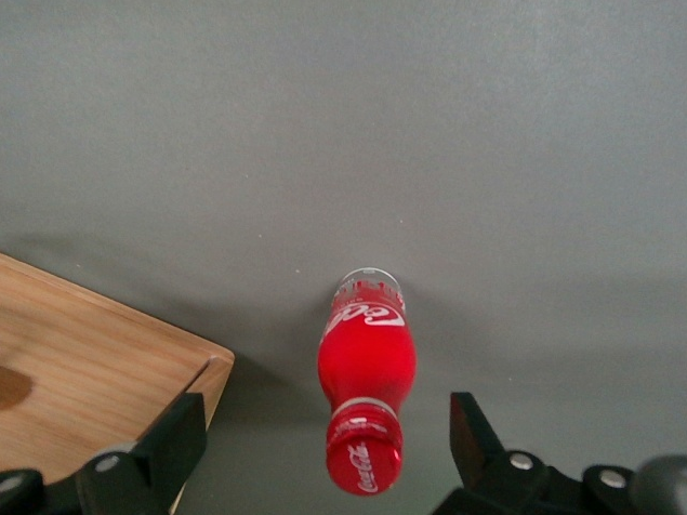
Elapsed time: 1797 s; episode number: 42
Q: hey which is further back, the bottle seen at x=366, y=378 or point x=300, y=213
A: point x=300, y=213
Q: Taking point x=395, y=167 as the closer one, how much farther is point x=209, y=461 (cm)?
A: 6.1 centimeters
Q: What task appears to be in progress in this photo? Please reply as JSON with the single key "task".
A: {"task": "positioning a gripper, possibly to pick up the bottle"}
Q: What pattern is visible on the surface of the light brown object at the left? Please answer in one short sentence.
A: It has a wood grain pattern of fine streaks.
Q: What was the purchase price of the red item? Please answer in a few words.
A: The photo cannot show that.
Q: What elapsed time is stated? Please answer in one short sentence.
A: The stated elapsed time is 1797 s.
